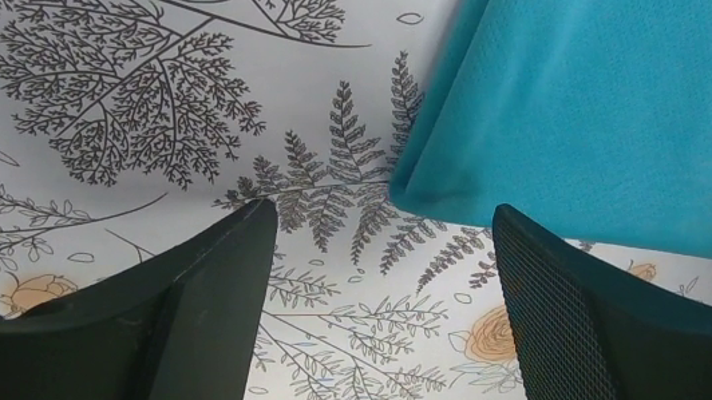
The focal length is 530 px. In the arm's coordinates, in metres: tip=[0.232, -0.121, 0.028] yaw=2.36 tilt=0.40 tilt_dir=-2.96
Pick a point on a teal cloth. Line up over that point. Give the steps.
Teal cloth: at (625, 92)
Going straight down, the gripper lands at: (367, 182)
Error right in the picture ≈ 0.076 m
Error up in the picture ≈ 0.028 m
Picture right, in the arm's axes = (cos(yaw), sin(yaw)) = (cos(2.36), sin(2.36)) = (-0.710, 0.704)
Picture up, in the arm's axes = (-sin(yaw), cos(yaw)) = (-0.704, -0.710)
Move = error right × picture right + error up × picture up = 0.076 × (-0.710, 0.704) + 0.028 × (-0.704, -0.710) = (-0.074, 0.034) m
Target = tip + move = (0.232, -0.121) + (-0.074, 0.034) = (0.158, -0.087) m
Distance to move = √((-0.074)² + 0.034²) = 0.081 m
Already lined up (within 0.02 m)? 0.081 ≥ 0.02, so no
